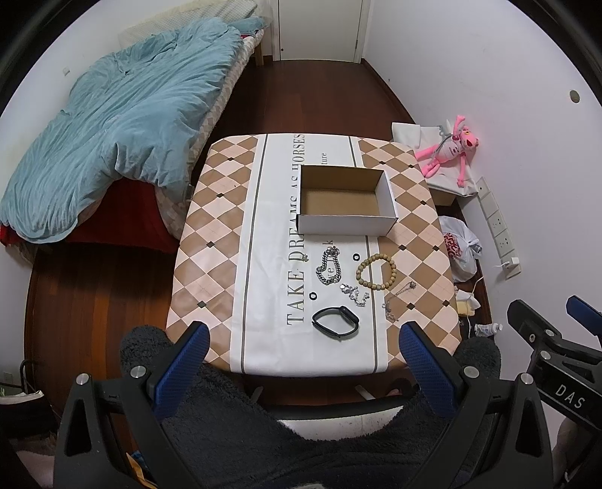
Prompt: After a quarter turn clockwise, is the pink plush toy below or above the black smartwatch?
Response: below

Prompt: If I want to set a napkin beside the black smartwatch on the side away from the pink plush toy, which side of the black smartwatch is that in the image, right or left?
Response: left

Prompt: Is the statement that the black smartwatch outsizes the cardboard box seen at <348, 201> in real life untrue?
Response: yes

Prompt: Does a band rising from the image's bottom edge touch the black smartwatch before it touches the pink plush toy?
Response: yes

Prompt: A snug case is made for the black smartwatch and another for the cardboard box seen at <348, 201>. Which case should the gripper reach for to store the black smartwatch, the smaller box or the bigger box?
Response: the smaller box

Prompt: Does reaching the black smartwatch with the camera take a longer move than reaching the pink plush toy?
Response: no

